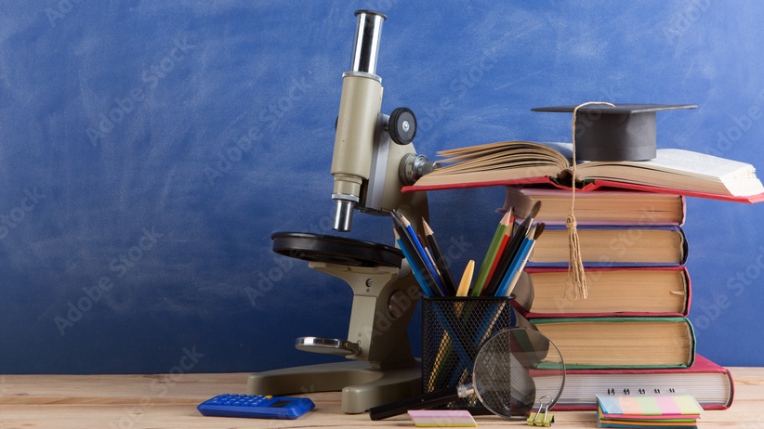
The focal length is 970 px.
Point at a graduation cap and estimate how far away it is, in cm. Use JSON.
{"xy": [615, 129], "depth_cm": 78.1}
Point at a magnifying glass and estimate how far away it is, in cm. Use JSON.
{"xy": [500, 378], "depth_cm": 75.4}
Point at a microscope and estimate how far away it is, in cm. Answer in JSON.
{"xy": [362, 261], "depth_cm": 80.9}
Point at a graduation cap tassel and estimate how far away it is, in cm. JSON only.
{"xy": [575, 252], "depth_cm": 76.9}
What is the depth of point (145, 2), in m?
0.99
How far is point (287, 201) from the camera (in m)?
0.99
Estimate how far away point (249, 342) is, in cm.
97.4
